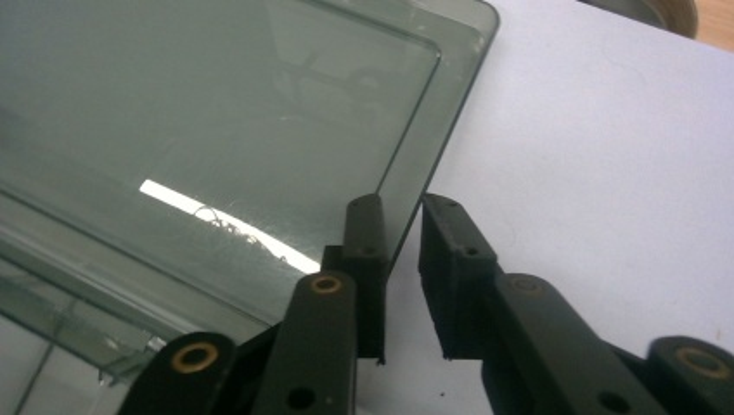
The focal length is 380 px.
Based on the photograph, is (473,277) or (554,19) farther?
(554,19)

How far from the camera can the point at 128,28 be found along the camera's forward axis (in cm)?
14.5

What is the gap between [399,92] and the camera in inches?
5.24

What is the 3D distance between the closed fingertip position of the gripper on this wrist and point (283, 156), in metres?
0.043

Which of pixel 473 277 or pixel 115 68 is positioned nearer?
pixel 473 277

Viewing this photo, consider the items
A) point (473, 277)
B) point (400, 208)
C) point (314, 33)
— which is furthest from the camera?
point (314, 33)

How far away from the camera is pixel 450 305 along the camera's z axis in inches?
3.00

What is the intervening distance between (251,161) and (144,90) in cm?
5.1

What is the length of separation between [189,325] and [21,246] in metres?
0.068

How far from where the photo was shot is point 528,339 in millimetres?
56

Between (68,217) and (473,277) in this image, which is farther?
(68,217)

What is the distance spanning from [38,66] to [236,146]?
9.5cm

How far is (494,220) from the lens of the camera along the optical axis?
12.7 centimetres

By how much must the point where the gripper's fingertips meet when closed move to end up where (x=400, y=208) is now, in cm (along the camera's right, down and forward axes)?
(0.1, -0.6, 0.1)

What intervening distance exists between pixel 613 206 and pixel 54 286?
18.5cm

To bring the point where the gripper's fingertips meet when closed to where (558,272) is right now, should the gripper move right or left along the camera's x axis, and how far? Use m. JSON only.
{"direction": "right", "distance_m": 0.055}

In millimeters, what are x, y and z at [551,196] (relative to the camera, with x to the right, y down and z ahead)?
(62, -4, 127)

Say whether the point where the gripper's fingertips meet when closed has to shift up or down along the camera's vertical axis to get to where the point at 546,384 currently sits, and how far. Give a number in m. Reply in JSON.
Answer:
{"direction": "down", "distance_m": 0.017}

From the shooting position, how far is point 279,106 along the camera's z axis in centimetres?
12.4

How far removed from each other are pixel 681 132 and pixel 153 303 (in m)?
0.180

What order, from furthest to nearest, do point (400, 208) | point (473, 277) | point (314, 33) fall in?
point (314, 33) > point (400, 208) > point (473, 277)

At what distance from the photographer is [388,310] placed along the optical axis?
0.127 metres

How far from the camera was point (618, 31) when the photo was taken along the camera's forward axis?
13.1cm

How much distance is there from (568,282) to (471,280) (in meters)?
0.069

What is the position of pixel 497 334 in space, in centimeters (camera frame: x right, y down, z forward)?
(2.3, 2.2, 6.5)

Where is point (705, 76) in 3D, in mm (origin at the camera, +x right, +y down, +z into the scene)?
(115, -44, 127)

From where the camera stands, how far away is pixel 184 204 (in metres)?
0.122
